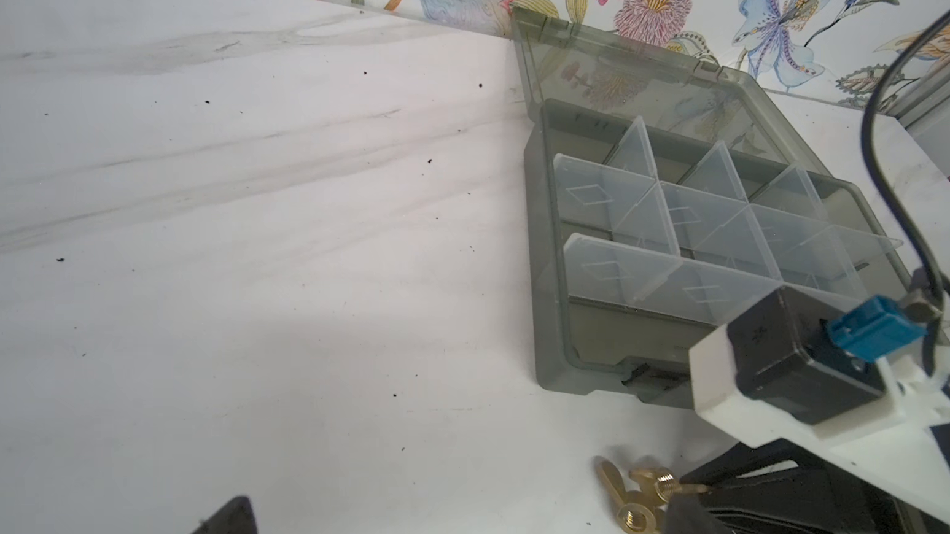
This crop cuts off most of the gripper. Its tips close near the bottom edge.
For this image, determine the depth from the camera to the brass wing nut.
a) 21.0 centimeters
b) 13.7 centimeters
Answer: a)
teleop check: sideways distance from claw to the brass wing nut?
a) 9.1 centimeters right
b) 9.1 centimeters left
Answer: a)
